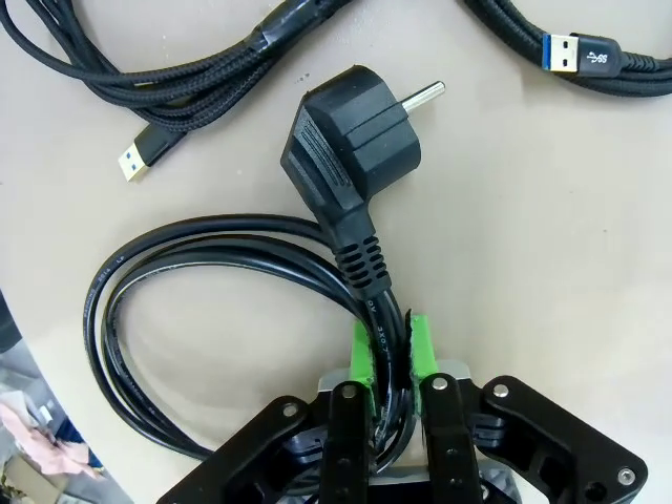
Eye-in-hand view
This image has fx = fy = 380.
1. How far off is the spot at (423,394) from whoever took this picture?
10.1 centimetres from the camera.
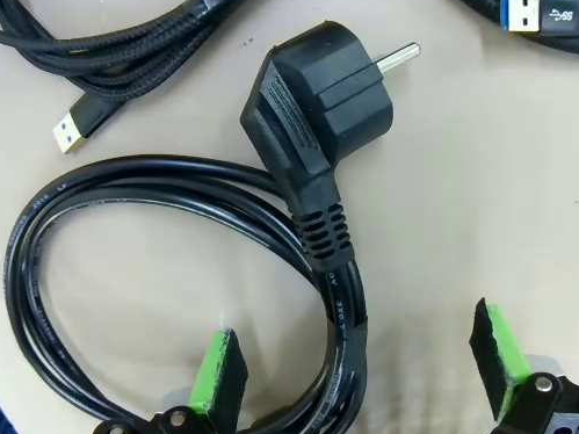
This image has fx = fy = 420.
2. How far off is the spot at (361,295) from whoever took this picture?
13.3 centimetres from the camera.
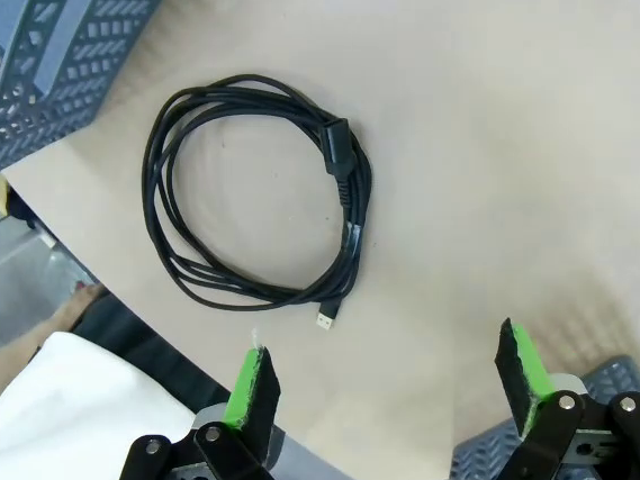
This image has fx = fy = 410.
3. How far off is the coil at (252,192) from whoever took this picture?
28.6 centimetres from the camera.
